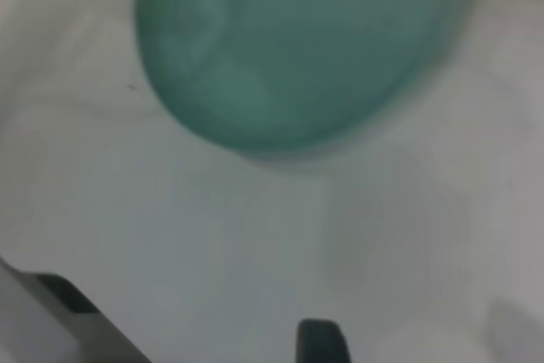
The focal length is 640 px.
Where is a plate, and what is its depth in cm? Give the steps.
Pixel: (300, 41)
Edge pixels: (139, 50), (448, 50)
Size in the image = 448 - 139 = 309 px
Real size ~ 18.8 cm
Distance from the camera = focal length * real size / size in the image = 640 * 18.8 / 309 = 38.9 cm
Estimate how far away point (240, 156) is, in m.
0.379
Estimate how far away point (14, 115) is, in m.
0.490
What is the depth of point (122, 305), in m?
0.411
